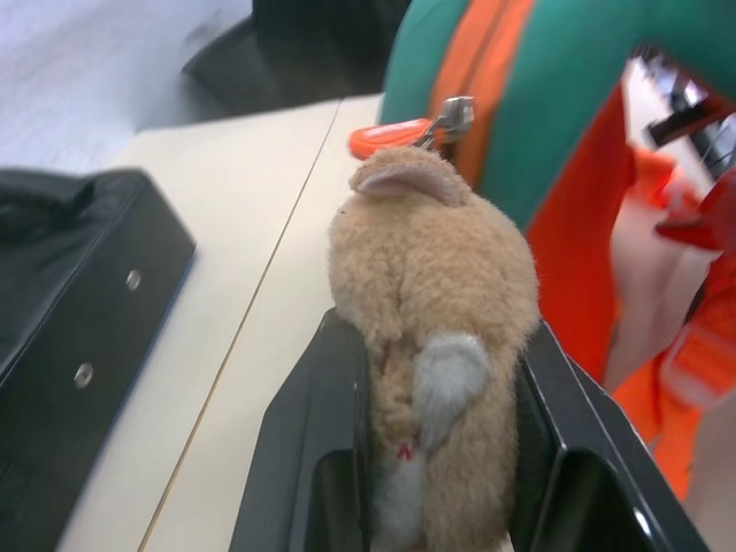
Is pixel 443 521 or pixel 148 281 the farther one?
pixel 148 281

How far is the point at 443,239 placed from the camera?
0.075 metres

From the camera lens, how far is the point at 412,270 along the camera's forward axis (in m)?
0.073

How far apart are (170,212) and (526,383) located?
399mm

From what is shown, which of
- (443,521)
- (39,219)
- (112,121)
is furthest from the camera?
(112,121)

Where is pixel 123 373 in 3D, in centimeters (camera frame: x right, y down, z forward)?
(-18.6, 7.3, 34.3)

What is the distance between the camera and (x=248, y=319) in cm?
38.5

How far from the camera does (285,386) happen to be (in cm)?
6.6

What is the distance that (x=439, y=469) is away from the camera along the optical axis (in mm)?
63

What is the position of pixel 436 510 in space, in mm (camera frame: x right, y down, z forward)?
(9, 32, 62)

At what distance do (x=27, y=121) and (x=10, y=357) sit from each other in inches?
17.05

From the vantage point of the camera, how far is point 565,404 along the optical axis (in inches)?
2.37

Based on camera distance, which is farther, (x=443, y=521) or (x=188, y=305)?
(x=188, y=305)

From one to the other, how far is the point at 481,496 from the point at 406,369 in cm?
2.0

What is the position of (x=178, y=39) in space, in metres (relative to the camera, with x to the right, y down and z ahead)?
(-0.322, -0.406, 0.763)

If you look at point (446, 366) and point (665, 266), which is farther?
point (665, 266)

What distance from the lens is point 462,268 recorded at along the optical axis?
7.1 cm

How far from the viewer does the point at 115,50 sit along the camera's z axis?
65.5cm

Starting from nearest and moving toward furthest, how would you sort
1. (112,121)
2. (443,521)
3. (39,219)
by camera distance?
1. (443,521)
2. (39,219)
3. (112,121)

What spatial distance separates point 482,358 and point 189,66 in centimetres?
87.7

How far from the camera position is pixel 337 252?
82mm

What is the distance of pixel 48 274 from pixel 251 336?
0.483 feet
